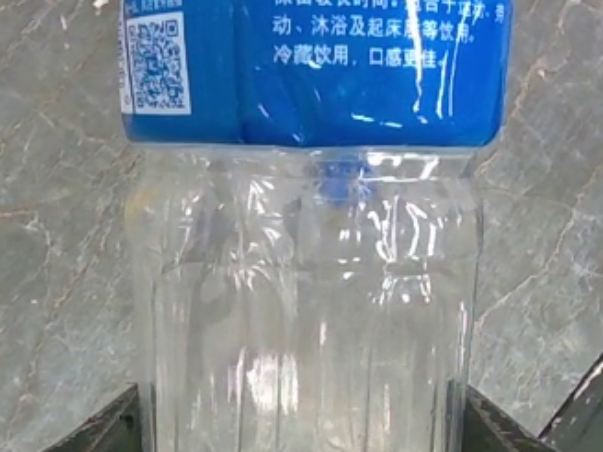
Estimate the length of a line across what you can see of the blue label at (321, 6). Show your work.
Actual size ≈ 5.5 cm
Edges: (125, 6), (511, 6)
Size in pixels = 511 - 125 = 386 px
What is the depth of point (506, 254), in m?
0.441
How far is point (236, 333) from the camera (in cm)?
11.0
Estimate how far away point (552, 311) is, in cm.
44.5
